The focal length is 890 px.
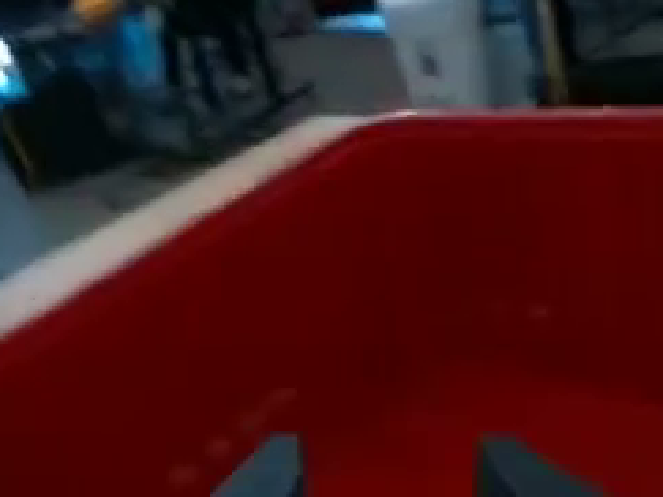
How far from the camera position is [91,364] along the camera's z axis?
50.7cm

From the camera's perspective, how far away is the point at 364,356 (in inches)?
26.20

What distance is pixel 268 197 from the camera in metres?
0.601

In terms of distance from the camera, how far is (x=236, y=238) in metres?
0.580

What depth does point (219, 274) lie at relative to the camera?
571mm

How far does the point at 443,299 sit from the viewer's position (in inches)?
26.51
